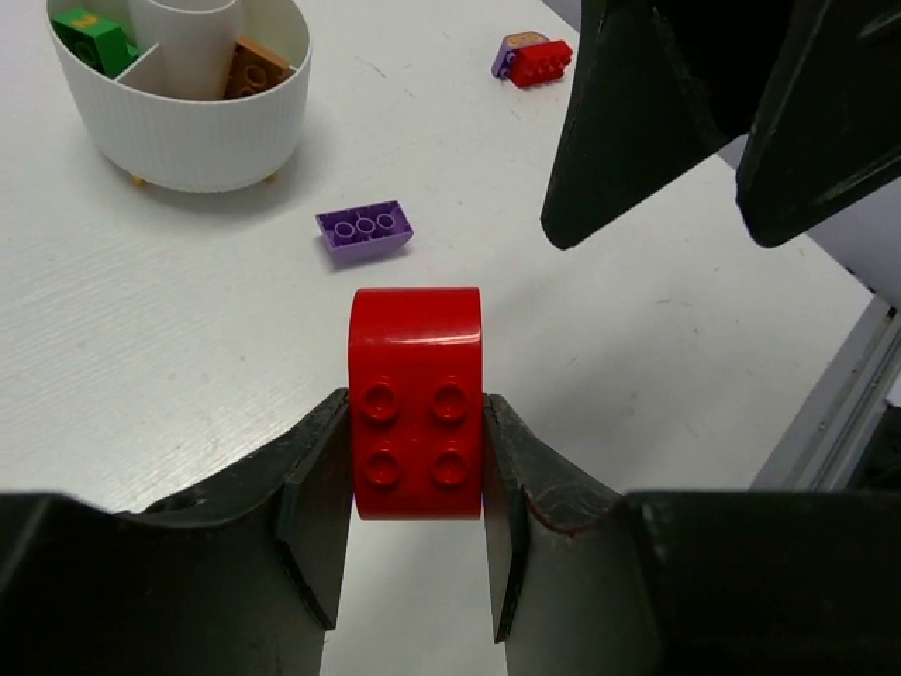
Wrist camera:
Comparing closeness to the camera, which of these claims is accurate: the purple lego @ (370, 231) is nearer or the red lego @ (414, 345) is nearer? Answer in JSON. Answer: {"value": "the red lego is nearer"}
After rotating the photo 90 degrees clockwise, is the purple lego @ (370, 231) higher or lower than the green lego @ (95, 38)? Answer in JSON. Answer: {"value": "lower"}
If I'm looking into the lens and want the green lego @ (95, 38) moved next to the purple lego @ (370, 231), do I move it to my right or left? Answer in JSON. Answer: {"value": "left"}
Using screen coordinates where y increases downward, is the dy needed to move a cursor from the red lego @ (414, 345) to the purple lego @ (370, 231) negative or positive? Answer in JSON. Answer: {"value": "negative"}
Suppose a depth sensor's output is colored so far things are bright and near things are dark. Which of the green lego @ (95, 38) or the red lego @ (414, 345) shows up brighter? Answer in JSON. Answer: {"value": "the green lego"}
